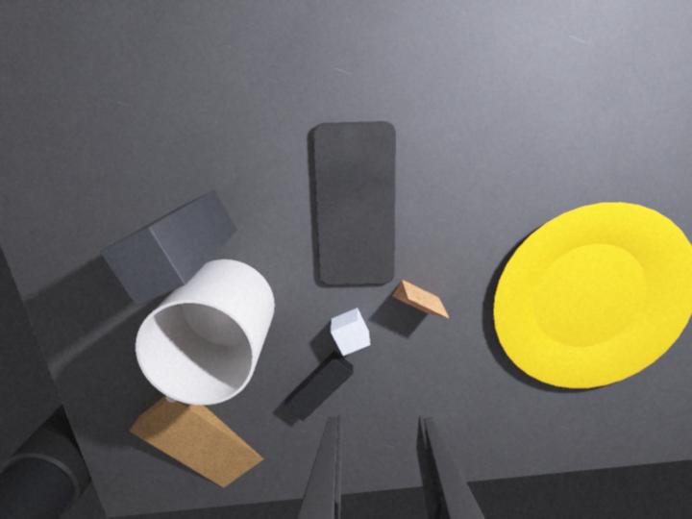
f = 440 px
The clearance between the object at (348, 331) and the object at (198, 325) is 0.06 m.
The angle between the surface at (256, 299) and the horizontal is 90°.
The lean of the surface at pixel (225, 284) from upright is 0°.
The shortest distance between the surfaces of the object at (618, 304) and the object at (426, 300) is 0.05 m.
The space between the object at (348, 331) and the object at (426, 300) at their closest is 0.04 m.
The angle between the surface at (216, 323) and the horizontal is 0°.
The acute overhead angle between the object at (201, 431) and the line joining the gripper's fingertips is 50°.
